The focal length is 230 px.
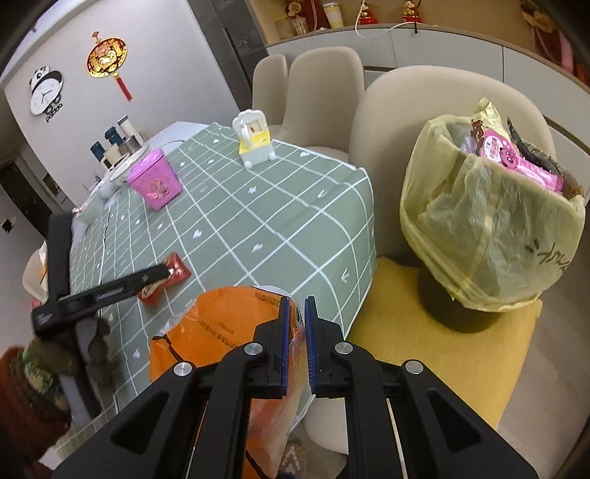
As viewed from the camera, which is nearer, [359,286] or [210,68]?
[359,286]

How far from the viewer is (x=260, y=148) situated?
338mm

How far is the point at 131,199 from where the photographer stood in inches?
18.94

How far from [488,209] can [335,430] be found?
440 millimetres

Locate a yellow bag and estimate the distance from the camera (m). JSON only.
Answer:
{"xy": [490, 228], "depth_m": 0.144}

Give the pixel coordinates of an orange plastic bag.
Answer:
(218, 328)

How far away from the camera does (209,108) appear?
172.7cm

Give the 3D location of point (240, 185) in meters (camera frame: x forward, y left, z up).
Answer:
(0.330, 0.084, 0.094)

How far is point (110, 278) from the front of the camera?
1.001ft

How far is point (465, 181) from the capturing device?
0.150 m

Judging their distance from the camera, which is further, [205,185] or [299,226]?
[205,185]

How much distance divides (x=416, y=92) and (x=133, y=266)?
51.1 centimetres

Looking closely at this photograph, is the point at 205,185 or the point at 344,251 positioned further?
the point at 205,185

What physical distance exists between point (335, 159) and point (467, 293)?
0.246 meters

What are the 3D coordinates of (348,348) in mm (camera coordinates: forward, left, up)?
(77, -19, -37)

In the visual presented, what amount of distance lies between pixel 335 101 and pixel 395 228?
63.2cm

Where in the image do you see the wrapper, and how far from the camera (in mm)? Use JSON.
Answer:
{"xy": [173, 275], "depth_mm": 246}

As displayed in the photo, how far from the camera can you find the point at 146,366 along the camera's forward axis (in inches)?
7.45

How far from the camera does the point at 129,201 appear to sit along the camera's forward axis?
482 mm

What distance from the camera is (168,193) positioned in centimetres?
36.7

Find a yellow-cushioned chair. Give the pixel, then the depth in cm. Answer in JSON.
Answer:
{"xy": [443, 354], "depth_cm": 28.4}
